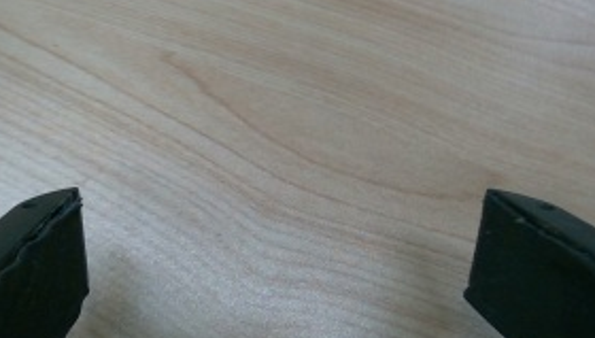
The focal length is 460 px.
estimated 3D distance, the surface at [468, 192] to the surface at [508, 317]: 0.047 metres
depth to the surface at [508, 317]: 0.087 metres
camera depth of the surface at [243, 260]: 0.113 metres
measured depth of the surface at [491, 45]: 0.151 metres
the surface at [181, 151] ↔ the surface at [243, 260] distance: 0.034 metres
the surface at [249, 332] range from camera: 0.107 metres
